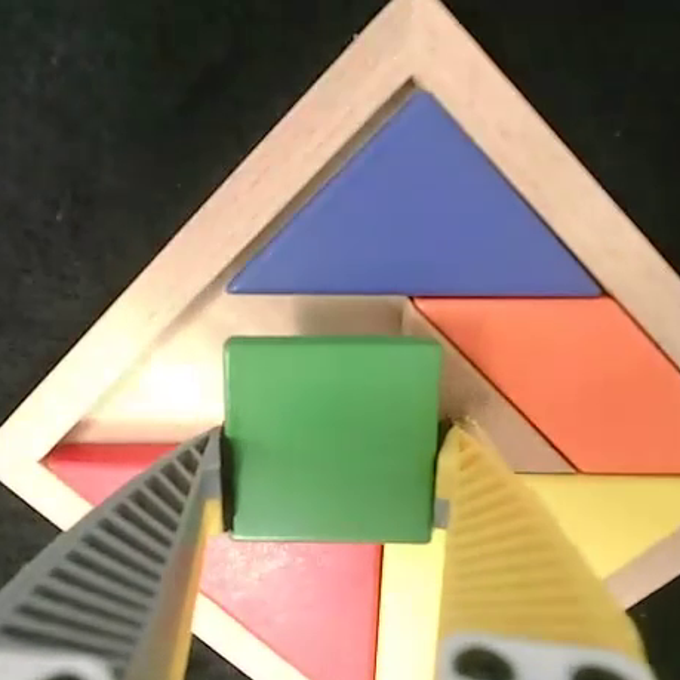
<question>Drawing a vertical line through the yellow triangle at pixel (x=614, y=514), how many of the red triangle at pixel (x=304, y=599) and the yellow triangle at pixel (x=614, y=514) lie strictly to its right in the picture: one or none?
a: one
b: none</question>
<answer>b</answer>
<question>Turned a quarter turn clockwise, would the blue triangle at pixel (x=420, y=218) sit above the yellow triangle at pixel (x=614, y=514) in the picture?
a: yes
b: no</question>
<answer>a</answer>
<question>If you read the image row by row starting at the bottom edge, which of the blue triangle at pixel (x=420, y=218) or the red triangle at pixel (x=304, y=599) comes up first?
a: the red triangle
b: the blue triangle</question>
<answer>a</answer>
<question>For someone standing across from the camera and looking straight back at it, is the blue triangle at pixel (x=420, y=218) to the left or right of the red triangle at pixel (x=304, y=599)?
a: right
b: left</question>
<answer>b</answer>
